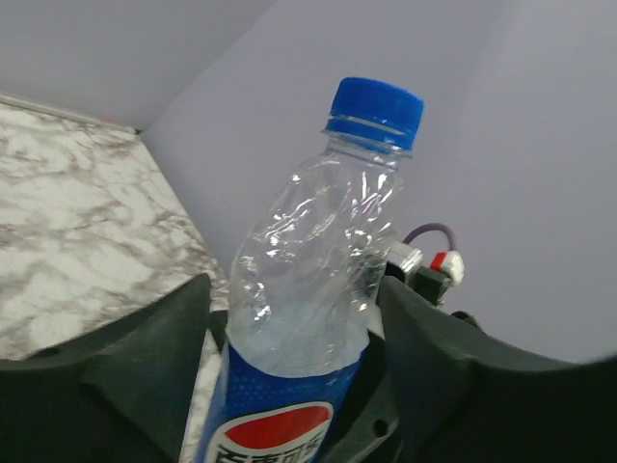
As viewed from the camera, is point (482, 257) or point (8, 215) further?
point (482, 257)

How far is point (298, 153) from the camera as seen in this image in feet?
2.56

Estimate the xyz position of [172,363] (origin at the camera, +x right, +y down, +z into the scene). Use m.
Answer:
(-0.039, 0.035, 0.104)

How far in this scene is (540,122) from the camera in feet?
2.10

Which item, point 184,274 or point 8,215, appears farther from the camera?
point 184,274

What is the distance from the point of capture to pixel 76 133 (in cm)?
67.8

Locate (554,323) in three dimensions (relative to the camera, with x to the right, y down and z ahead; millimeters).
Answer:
(430, 154, 661)

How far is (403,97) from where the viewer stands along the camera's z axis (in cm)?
13.3

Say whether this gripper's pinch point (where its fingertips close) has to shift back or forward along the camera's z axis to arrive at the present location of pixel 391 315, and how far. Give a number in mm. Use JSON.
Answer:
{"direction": "back", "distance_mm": 29}

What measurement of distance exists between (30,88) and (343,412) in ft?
2.37

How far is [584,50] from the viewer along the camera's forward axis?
2.001 ft

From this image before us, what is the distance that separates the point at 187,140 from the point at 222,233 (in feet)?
0.75

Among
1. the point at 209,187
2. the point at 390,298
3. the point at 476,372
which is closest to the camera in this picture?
the point at 476,372

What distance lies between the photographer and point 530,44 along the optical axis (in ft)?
2.08

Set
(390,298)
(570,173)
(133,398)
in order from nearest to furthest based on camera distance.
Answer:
(133,398), (390,298), (570,173)

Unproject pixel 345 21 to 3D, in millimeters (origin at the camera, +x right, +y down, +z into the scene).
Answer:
(66, -416, 728)

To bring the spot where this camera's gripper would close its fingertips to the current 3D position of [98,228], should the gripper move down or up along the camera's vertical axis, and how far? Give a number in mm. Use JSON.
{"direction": "up", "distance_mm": 32}

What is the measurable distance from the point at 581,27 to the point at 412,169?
344 millimetres

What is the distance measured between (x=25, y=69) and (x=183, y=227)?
36.3 cm

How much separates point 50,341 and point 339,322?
1.413 ft

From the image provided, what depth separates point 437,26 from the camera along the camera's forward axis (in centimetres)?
67.7

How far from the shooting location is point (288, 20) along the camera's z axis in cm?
76.2

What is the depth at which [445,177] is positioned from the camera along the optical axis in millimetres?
695

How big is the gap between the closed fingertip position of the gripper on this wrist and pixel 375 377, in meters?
0.09

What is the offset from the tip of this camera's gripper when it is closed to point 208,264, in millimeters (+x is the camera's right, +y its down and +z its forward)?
(-206, 40, 633)

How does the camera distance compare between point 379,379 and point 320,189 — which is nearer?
point 320,189

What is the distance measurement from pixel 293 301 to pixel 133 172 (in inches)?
28.45
